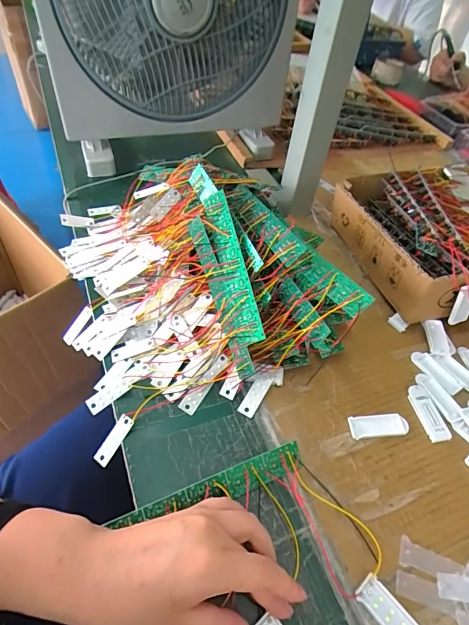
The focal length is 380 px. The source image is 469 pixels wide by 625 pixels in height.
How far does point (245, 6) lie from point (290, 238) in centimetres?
38.4

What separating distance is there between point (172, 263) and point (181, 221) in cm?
5.9

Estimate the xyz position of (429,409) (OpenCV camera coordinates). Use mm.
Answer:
(196, 98, 386)

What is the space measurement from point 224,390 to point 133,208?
30.7 centimetres

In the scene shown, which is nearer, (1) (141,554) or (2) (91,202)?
(1) (141,554)

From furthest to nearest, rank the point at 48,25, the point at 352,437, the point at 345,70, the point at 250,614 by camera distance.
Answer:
the point at 48,25, the point at 345,70, the point at 352,437, the point at 250,614

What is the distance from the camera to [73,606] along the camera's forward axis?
23.0 centimetres

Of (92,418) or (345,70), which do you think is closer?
(92,418)

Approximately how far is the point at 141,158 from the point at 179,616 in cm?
64.4

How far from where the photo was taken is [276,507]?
325mm

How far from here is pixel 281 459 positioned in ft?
1.114

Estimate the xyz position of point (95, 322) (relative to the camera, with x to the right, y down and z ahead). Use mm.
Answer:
(-156, 11, 433)

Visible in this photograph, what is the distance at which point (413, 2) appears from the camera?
1230mm

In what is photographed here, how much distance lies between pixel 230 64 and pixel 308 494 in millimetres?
587

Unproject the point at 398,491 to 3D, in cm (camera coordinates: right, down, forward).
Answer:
(14.6, 15.9, 34.0)

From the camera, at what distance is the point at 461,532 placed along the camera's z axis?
12.64 inches

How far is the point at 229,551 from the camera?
0.806 feet

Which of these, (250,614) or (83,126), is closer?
(250,614)

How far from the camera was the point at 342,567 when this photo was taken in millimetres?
300

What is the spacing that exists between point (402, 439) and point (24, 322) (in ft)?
2.362

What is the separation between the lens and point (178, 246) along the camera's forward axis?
0.430m

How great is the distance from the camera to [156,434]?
1.178ft

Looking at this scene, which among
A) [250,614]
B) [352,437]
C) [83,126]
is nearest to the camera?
[250,614]
